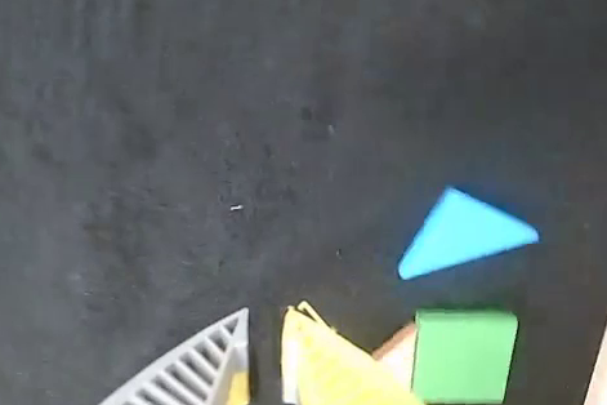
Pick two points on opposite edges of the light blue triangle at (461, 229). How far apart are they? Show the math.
Real span ≈ 2.6 cm
Endpoints: (449, 187), (470, 261)
Span in pixels = √((470 - 449)² + (261 - 187)²) = 77 px
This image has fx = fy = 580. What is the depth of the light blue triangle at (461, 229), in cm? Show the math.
Depth = focal length × real span / span in pixels = 580 × 2.6 / 77 = 19.6 cm
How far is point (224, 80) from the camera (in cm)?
18.1
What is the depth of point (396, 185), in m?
0.19
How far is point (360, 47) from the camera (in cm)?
17.7
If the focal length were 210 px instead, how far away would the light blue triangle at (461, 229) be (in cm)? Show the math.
Depth = focal length × real span / span in pixels = 210 × 2.6 / 77 = 7.1 cm
